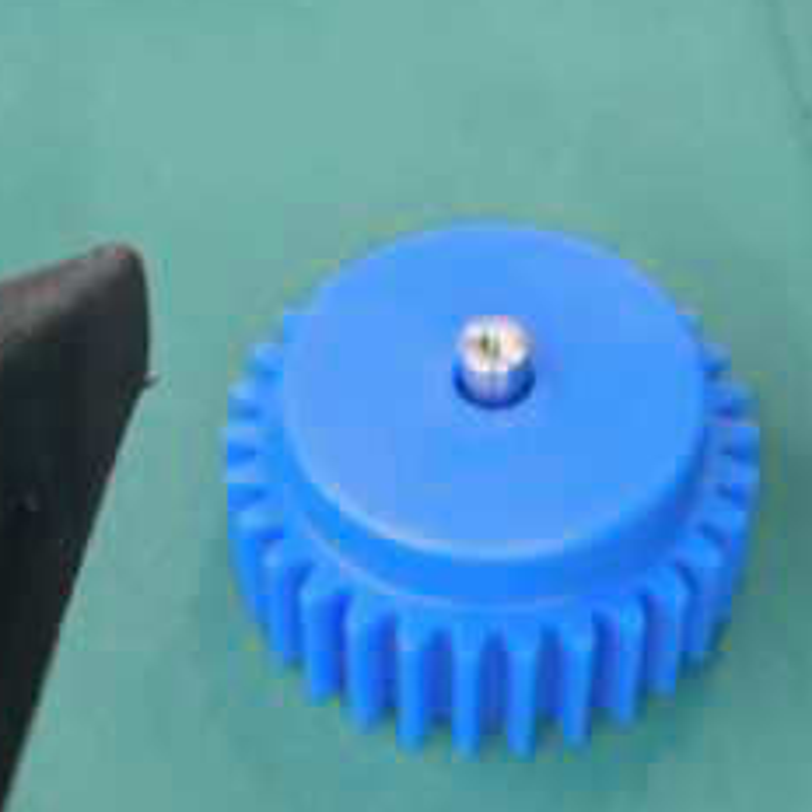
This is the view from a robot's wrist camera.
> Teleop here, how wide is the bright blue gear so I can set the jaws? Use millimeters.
82
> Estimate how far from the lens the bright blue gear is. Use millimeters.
327
